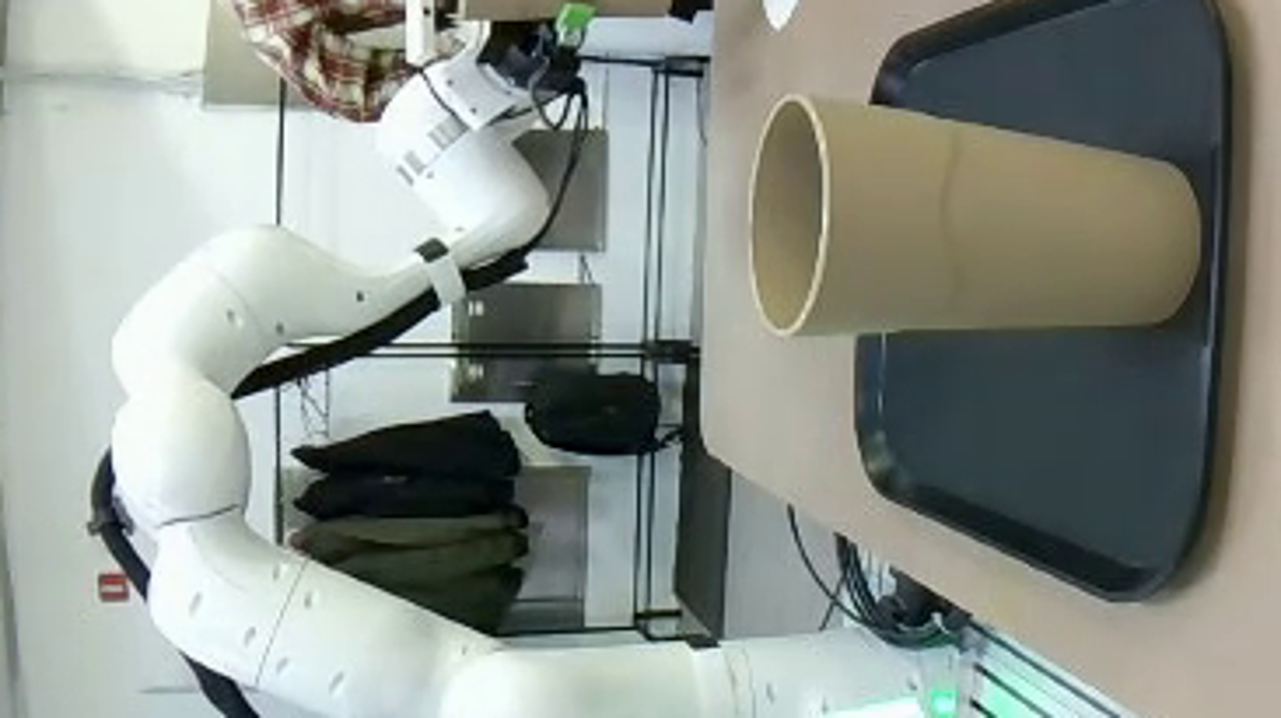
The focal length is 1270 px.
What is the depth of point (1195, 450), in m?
0.447
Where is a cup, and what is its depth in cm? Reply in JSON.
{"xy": [890, 215], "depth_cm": 40.6}
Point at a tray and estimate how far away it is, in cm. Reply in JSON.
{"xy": [1055, 443], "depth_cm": 56.4}
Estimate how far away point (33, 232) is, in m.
3.949
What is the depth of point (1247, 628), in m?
0.433
